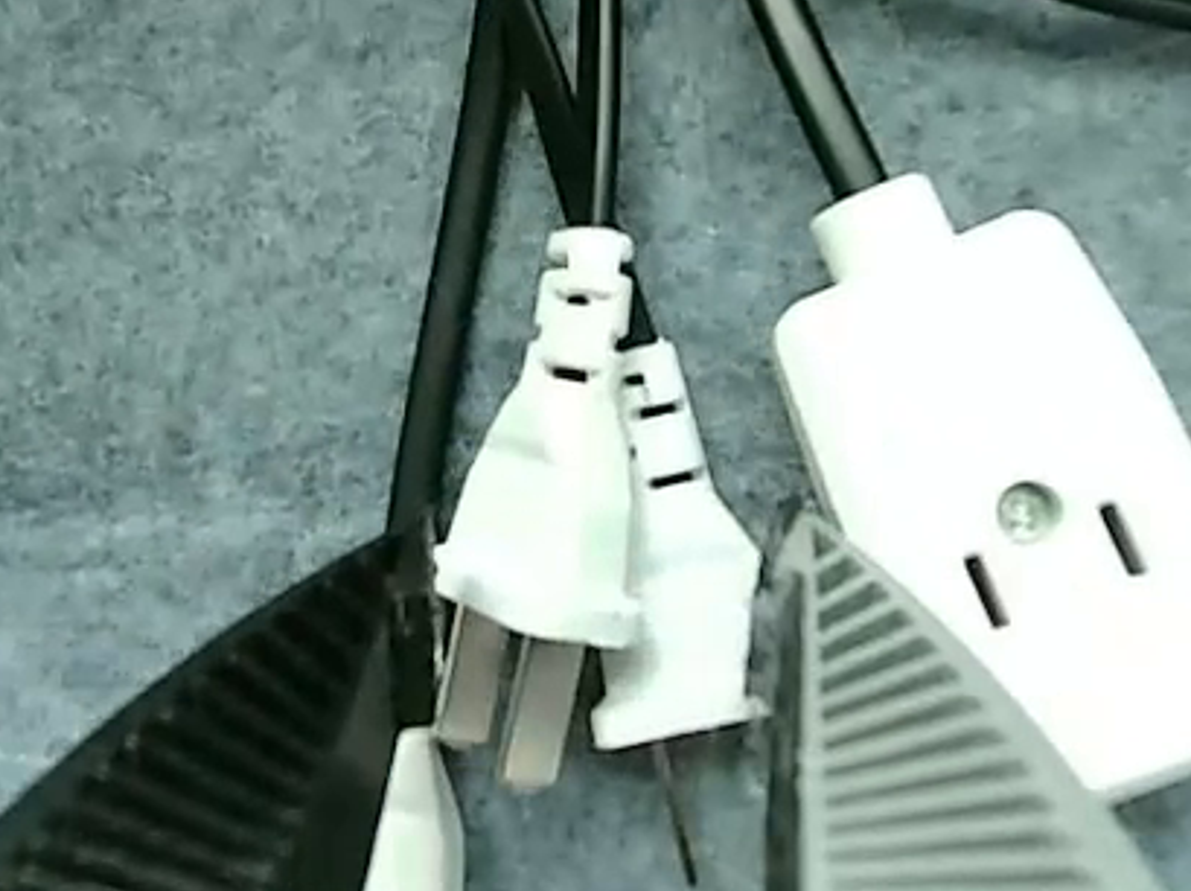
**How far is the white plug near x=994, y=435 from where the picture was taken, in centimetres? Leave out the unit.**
11

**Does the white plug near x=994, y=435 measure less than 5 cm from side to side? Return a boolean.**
true

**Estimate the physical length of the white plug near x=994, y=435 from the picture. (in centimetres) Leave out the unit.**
6

